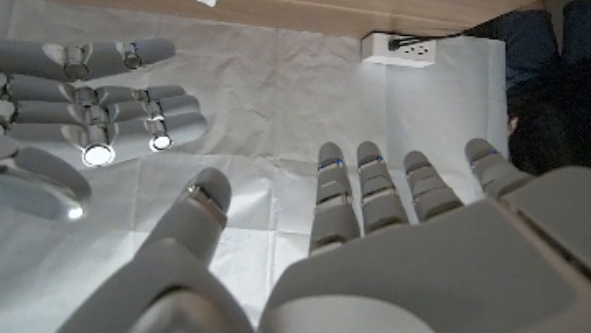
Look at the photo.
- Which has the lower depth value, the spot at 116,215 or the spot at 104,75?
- In the comparison between the spot at 116,215 and the spot at 104,75, the closer to the camera is the spot at 104,75.
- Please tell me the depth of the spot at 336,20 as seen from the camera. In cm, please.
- Along the camera's viewing axis, the spot at 336,20 is 64.4 cm out.
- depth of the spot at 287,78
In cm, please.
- Measured from the camera, the spot at 287,78 is 71.5 cm away.
